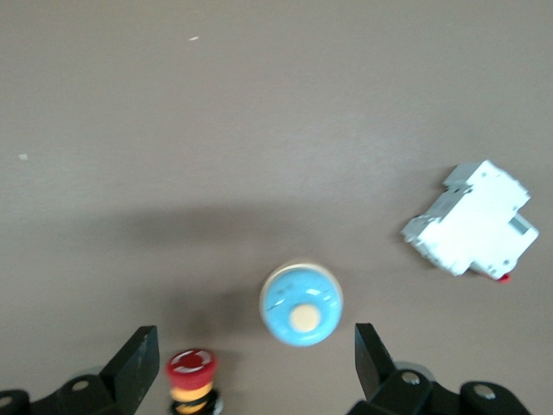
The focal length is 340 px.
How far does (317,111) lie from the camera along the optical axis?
0.27 meters

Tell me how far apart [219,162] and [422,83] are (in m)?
0.17

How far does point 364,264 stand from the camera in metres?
0.27

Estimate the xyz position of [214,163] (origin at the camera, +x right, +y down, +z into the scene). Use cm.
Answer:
(-5.1, -3.6, 26.9)

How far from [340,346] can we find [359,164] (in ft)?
0.49

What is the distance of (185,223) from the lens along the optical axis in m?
0.27

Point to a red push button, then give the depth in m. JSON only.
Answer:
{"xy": [191, 367], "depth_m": 0.253}

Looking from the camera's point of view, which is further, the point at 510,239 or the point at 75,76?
the point at 75,76

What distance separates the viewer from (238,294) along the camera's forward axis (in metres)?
0.28

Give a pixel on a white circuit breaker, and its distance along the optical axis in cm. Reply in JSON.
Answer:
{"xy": [470, 220], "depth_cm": 23.7}

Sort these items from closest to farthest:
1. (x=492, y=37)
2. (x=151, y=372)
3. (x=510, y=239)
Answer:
(x=151, y=372)
(x=510, y=239)
(x=492, y=37)

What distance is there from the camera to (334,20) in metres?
0.26

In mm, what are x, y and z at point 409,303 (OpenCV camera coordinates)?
(108, 79, 276)

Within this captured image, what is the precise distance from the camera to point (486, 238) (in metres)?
0.24

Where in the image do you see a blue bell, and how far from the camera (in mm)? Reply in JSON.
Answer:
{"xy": [301, 305], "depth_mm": 235}

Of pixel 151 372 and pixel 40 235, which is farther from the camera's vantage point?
pixel 40 235

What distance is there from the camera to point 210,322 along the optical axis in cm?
27.6

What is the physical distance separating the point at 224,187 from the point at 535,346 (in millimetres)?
291

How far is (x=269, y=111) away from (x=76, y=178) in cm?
16.5

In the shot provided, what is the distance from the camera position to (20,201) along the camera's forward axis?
0.884 feet
